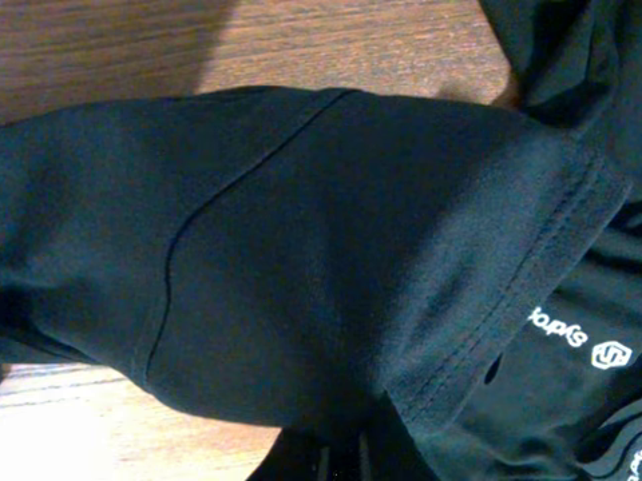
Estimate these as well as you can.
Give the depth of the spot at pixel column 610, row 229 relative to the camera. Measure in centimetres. 23.5
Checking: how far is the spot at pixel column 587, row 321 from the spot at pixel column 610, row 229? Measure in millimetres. 57
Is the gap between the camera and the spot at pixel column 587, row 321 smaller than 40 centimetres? Yes
